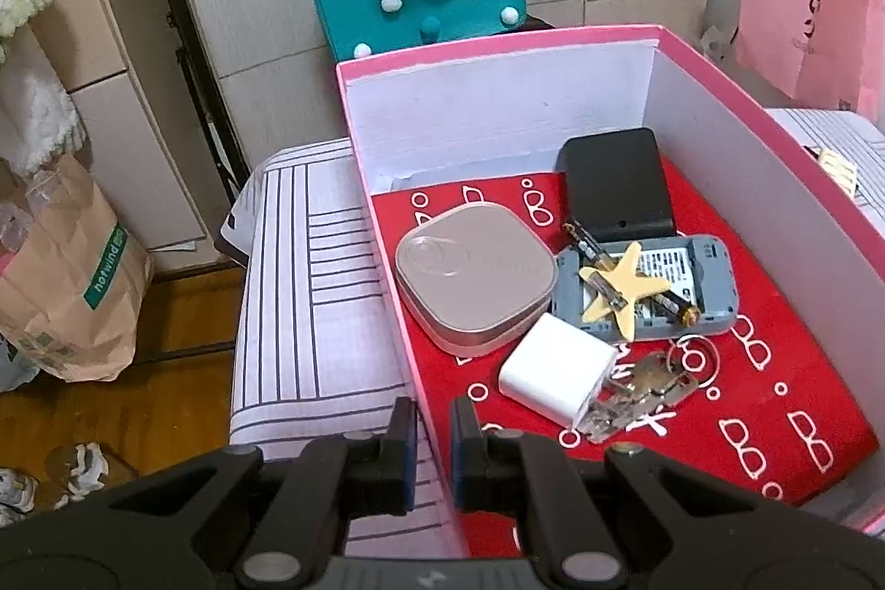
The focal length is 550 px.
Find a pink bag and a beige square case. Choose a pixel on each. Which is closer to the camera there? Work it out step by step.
Pink bag: at (808, 30), depth ≈ 70.1 cm
Beige square case: at (473, 278), depth ≈ 26.9 cm
Depths: 26.9 < 70.1
Closer: beige square case
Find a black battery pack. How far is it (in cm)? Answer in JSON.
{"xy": [615, 187], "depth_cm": 30.5}
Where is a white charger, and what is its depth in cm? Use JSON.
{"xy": [557, 380], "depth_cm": 23.4}
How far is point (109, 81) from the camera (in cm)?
85.2
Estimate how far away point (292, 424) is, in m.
0.26
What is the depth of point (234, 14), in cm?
75.9
